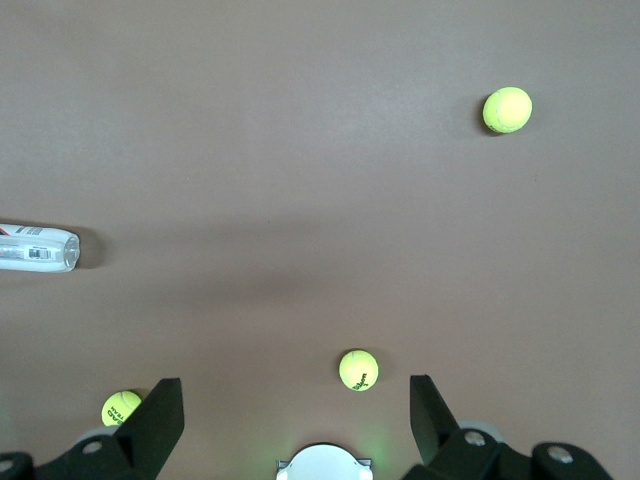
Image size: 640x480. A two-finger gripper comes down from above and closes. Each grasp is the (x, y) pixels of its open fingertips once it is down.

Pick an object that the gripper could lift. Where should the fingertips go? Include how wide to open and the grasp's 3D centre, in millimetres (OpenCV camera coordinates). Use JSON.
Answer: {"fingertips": [[500, 83], [509, 138]], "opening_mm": 84, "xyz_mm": [276, -198, 583]}

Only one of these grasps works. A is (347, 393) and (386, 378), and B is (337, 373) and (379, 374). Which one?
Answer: B

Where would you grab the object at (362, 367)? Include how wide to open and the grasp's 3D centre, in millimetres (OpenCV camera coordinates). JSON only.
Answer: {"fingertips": [[335, 370], [383, 366]], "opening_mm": 84, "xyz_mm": [64, 222, 674]}

